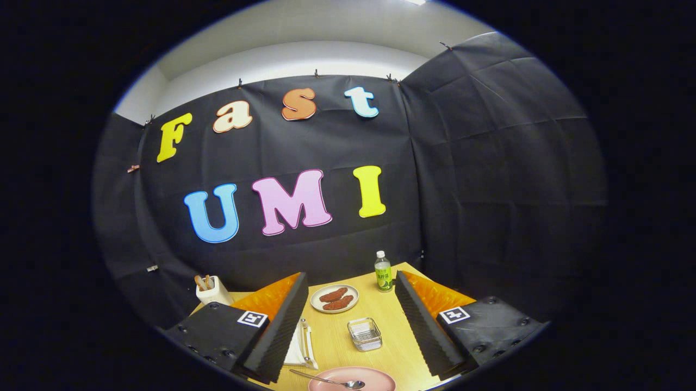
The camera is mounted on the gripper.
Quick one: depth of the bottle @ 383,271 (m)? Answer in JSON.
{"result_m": 0.606}

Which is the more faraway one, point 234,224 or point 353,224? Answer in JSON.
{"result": "point 353,224"}

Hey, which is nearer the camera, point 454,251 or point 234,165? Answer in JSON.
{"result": "point 234,165"}

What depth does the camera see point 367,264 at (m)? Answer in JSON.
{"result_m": 0.934}

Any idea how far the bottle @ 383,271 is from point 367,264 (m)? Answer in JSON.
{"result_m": 0.345}

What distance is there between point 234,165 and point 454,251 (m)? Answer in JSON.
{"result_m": 1.306}

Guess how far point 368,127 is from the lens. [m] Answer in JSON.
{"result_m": 0.960}

